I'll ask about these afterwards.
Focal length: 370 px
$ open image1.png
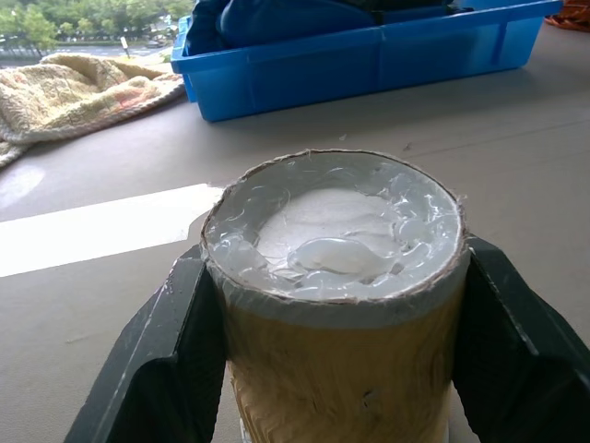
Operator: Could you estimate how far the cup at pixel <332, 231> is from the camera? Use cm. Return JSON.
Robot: {"estimate_cm": 8.1}
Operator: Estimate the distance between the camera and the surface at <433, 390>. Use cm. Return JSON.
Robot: {"estimate_cm": 7.4}
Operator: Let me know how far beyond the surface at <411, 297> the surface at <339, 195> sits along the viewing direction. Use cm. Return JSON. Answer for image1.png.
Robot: {"estimate_cm": 2.9}
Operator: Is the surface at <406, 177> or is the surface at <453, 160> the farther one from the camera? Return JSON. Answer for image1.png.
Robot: {"estimate": "surface at <453, 160>"}
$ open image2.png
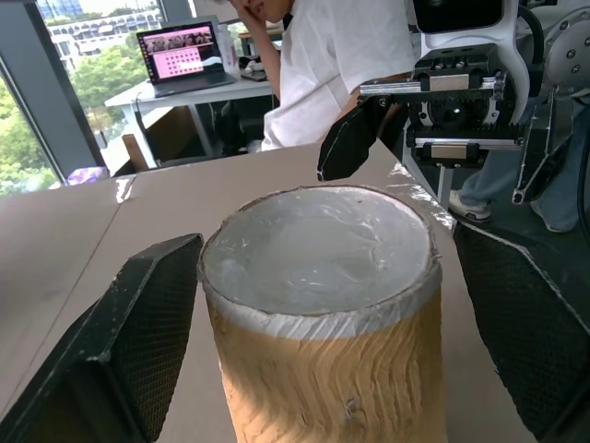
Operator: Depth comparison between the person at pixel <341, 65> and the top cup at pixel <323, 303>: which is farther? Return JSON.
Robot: {"estimate": "person"}
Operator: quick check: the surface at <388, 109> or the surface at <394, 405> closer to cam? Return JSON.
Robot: {"estimate": "surface at <394, 405>"}
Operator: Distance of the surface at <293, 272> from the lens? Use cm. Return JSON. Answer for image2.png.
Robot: {"estimate_cm": 8.0}
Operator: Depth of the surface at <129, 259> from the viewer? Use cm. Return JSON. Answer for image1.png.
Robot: {"estimate_cm": 21.6}
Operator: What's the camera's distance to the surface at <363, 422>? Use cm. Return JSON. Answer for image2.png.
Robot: {"estimate_cm": 7.5}
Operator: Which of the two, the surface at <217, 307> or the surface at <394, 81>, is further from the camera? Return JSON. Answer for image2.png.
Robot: {"estimate": "surface at <394, 81>"}
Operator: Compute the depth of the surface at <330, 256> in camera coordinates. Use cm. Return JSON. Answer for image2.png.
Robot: {"estimate_cm": 8.6}
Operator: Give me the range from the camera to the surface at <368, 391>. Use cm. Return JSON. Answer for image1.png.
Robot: {"estimate_cm": 6.7}
